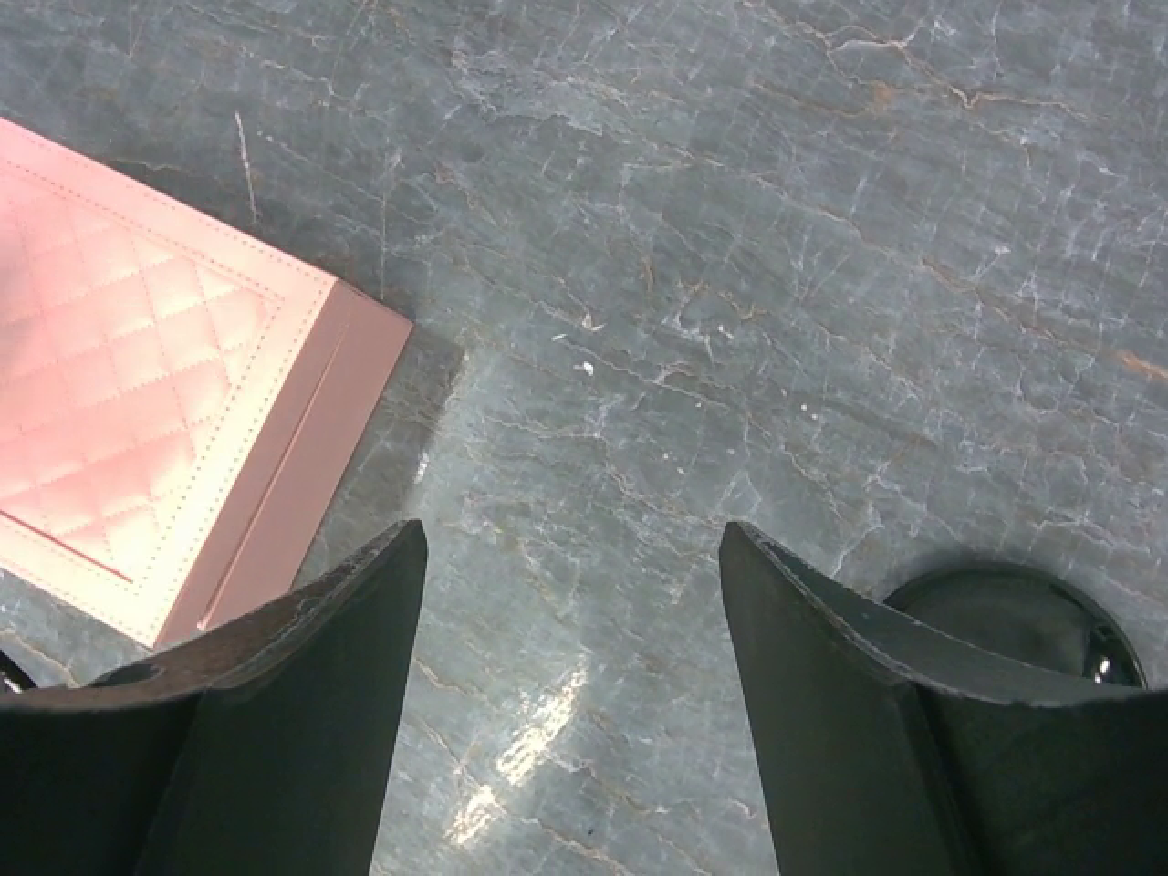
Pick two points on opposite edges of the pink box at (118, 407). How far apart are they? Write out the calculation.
Actual span ~ 17.2 cm
Endpoints: (36, 582), (209, 218)
Apparent span = sqrt((209 - 36)**2 + (582 - 218)**2) = 403 px
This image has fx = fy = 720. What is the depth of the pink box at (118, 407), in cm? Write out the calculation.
Distance from the camera = focal length * actual span / apparent span = 720 * 17.2 / 403 = 30.7 cm
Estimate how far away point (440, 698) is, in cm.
39.4
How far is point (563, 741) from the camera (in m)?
0.388
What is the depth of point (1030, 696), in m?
0.063
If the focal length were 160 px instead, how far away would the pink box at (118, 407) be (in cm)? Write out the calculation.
Distance from the camera = focal length * actual span / apparent span = 160 * 17.2 / 403 = 6.8 cm
